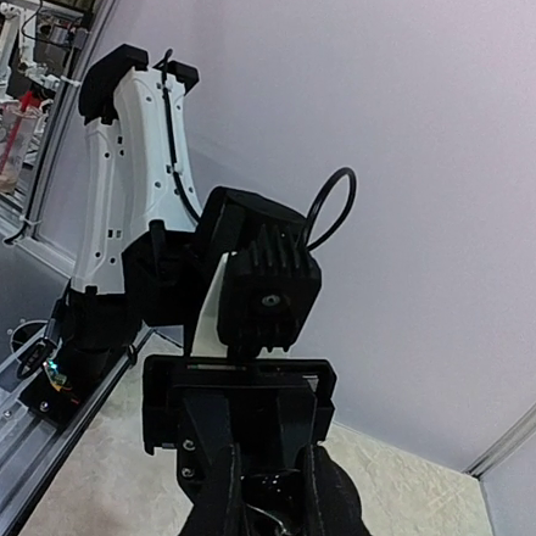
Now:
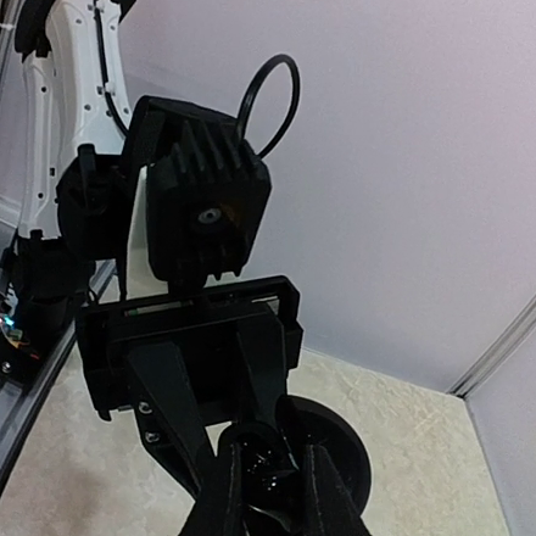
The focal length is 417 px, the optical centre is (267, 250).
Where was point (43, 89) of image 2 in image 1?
[106, 155]
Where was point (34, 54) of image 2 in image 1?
[99, 120]
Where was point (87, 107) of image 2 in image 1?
[157, 185]
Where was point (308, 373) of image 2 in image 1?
[331, 444]
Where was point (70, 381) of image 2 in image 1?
[103, 427]
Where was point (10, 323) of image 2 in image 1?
[54, 367]
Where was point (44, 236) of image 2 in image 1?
[98, 292]
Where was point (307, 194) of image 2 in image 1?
[345, 274]
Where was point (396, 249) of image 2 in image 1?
[425, 331]
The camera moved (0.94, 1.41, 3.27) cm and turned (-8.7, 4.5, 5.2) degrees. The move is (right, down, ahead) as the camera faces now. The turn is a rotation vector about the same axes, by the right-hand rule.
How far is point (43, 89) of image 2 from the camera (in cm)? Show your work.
In image 1: (106, 155)
Lens distortion: too large to triangulate
Depth by eye ≈ 35.2 cm
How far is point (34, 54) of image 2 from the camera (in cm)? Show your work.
In image 1: (99, 120)
Lens distortion: too large to triangulate
Depth by eye ≈ 34.5 cm
